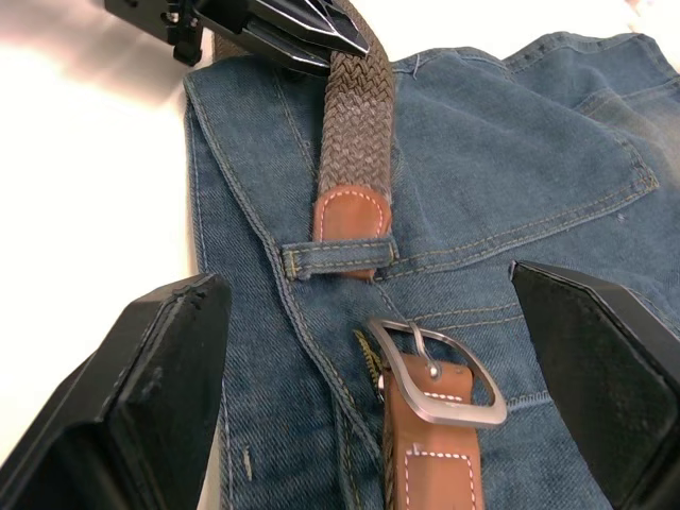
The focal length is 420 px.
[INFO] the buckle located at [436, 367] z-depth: 0.13 metres
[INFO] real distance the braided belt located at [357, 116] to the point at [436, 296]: 0.09 metres
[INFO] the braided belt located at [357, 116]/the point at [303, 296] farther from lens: The braided belt located at [357, 116]
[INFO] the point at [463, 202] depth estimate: 0.22 metres
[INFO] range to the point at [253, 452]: 0.13 metres
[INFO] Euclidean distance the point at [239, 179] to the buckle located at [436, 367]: 0.11 metres
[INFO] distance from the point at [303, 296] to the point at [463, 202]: 0.11 metres
